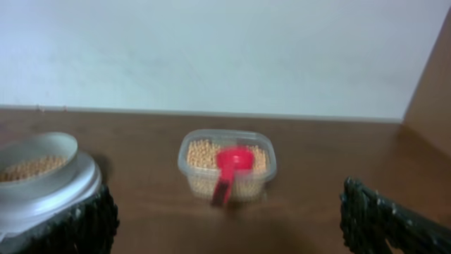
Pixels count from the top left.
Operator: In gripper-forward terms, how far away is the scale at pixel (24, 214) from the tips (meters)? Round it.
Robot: 0.16m
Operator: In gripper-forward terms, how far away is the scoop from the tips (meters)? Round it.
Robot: 0.26m
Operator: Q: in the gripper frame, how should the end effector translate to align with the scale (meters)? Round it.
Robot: 0.27m to the left / 0.16m down
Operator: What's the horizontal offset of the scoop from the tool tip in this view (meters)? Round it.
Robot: 0.02m to the right
